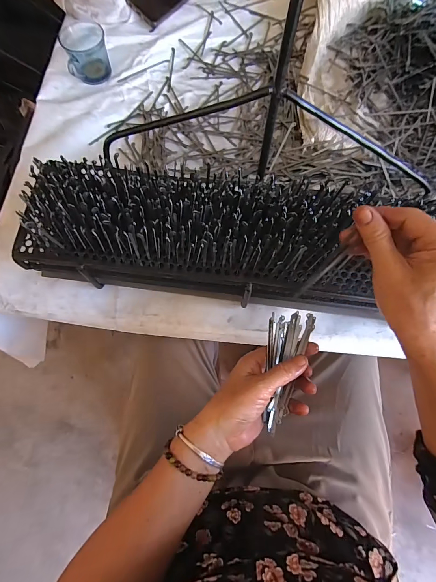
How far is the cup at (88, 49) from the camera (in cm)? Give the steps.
Edges: (84, 21), (85, 83)
Physical size ≈ 11.4 cm
Size in the image = √((85 − 84)² + (83 − 21)²) = 62 px
Focal length ≈ 300 px
Distance from the camera = focal length × physical size ÷ size in the image = 300 × 11.4 ÷ 62 = 55.2 cm
